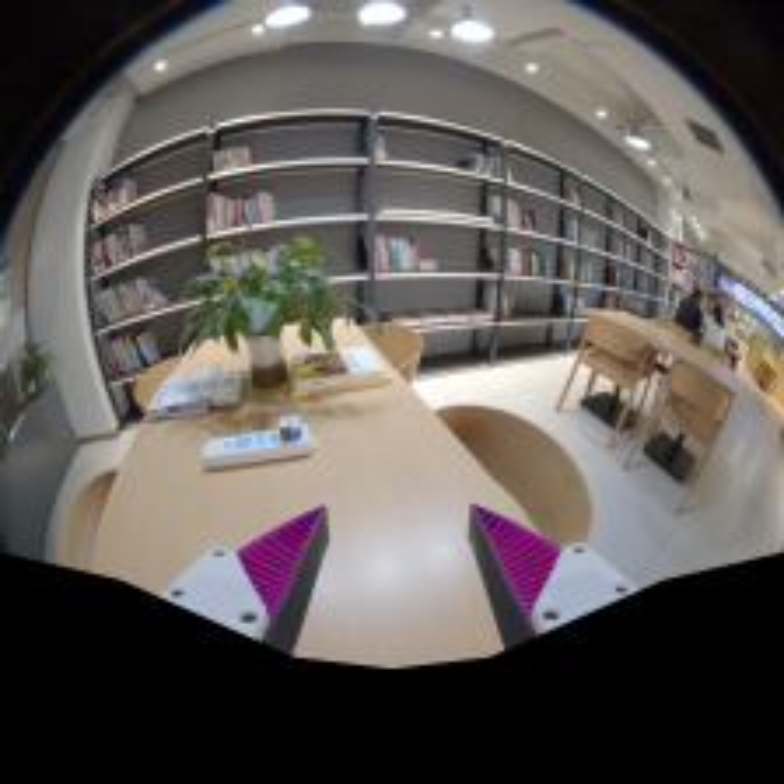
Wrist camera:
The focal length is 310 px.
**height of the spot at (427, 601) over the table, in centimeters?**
0.0 centimetres

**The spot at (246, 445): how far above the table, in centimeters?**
3.1 centimetres

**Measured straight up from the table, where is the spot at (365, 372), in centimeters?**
3.9 centimetres

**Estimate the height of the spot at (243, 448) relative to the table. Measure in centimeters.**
3.1 centimetres

